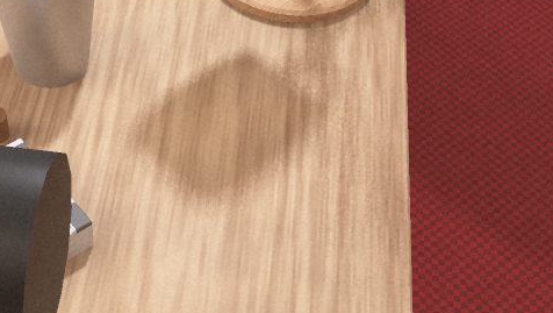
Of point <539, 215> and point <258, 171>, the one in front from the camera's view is point <258, 171>.
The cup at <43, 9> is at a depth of 639 mm.
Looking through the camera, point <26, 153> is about 254 mm away.
